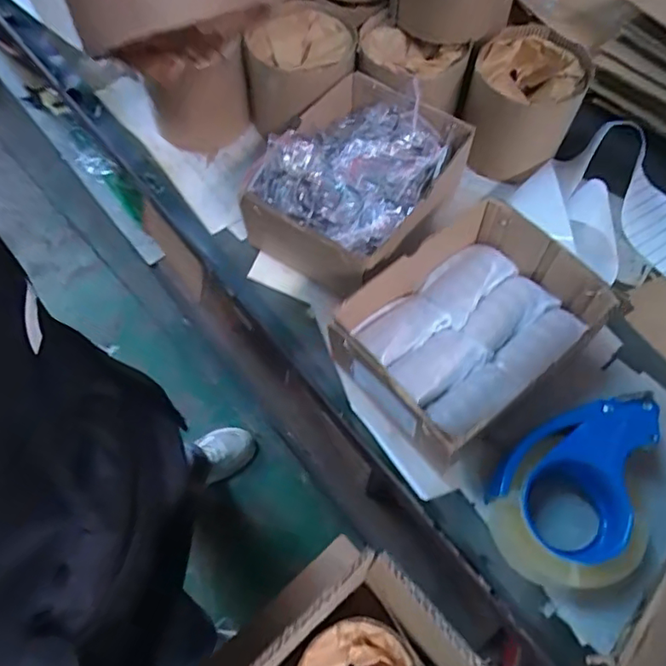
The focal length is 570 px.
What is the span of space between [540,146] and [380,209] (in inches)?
8.59

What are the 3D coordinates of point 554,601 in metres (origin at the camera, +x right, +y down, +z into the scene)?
(0.177, 0.214, 0.453)

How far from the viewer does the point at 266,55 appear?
24.58 inches

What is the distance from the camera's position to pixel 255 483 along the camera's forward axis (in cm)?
127.0

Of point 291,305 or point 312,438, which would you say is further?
point 312,438

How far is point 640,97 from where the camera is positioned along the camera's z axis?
0.655 m

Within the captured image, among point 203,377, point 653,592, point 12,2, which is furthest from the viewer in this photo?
point 203,377

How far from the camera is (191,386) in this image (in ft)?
4.512

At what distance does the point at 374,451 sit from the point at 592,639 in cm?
22.0

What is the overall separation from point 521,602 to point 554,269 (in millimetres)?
281

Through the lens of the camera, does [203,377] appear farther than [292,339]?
Yes

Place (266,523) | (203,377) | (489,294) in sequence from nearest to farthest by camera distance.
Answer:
1. (489,294)
2. (266,523)
3. (203,377)

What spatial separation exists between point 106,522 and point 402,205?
371 mm

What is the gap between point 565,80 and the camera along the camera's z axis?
59.4 centimetres

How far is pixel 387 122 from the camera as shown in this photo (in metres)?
0.591

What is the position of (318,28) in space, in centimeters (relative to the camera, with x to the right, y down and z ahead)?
(-1.6, -34.6, 64.5)

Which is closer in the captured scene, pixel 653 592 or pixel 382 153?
pixel 653 592

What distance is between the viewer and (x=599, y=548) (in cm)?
43.1

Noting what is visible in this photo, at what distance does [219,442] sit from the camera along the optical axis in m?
1.230

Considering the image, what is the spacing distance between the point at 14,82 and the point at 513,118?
116.5cm

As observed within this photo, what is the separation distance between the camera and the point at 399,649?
55.0cm

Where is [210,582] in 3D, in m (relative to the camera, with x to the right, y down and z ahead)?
(-0.241, 0.492, 1.119)

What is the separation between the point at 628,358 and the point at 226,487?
0.934 m
